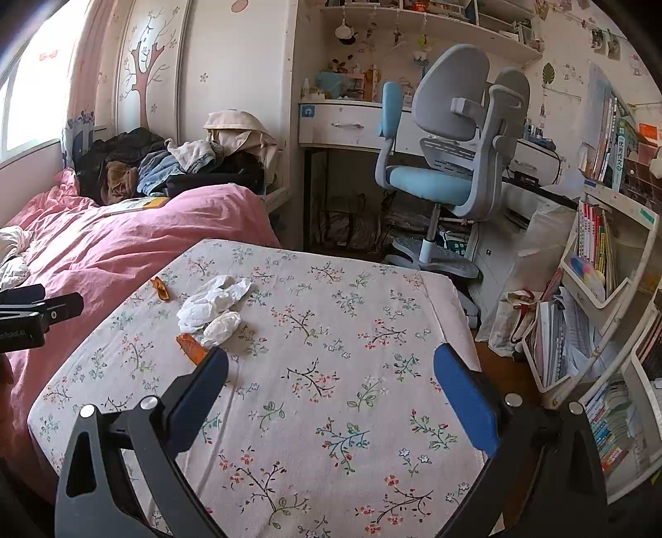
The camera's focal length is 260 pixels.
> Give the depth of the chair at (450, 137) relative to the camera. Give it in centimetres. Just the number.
56.5
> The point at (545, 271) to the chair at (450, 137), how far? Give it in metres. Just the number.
0.521
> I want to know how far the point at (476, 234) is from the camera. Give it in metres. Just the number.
1.039
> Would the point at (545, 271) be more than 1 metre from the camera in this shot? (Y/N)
N
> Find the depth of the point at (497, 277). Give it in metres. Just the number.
0.803
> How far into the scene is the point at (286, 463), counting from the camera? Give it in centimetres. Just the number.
16.3
